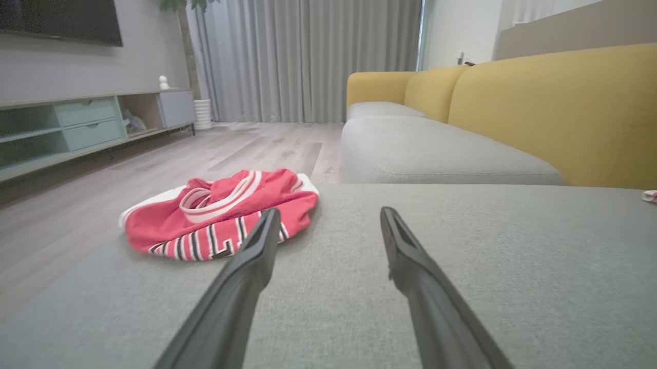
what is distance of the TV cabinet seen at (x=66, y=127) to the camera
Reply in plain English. In this image, the depth of the TV cabinet seen at (x=66, y=127) is roughly 1.46 metres.
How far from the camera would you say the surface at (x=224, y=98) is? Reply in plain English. The depth of the surface at (x=224, y=98) is 3.71 metres.
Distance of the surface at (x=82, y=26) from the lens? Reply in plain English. The depth of the surface at (x=82, y=26) is 1.72 metres.
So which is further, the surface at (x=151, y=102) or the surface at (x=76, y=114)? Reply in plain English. When the surface at (x=151, y=102) and the surface at (x=76, y=114) are compared by camera distance, the farther is the surface at (x=151, y=102).
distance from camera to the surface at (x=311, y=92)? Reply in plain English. The range from the camera to the surface at (x=311, y=92) is 3.62 metres.
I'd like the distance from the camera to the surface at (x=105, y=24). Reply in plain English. From the viewpoint of this photo, the surface at (x=105, y=24) is 1.91 metres away.
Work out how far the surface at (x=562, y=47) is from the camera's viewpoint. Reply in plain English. Measured from the camera, the surface at (x=562, y=47) is 1.10 metres away.
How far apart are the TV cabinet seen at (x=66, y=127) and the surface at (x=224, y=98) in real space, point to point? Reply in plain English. A string stretched from the TV cabinet seen at (x=66, y=127) to the surface at (x=224, y=98) would measure 2.48 metres.
